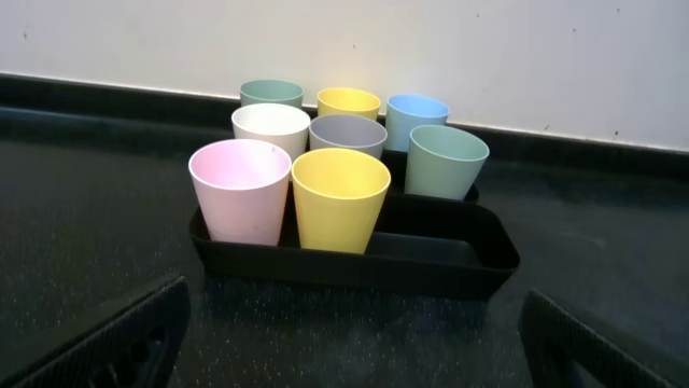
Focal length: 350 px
To touch the green cup at (446,168) and then the pink cup at (240,167), should the gripper travel to the left or right?
left
To make the green cup at (446,168)'s bounding box enclose the pink cup at (240,167) as well, do you extend it on the left or right side?
left
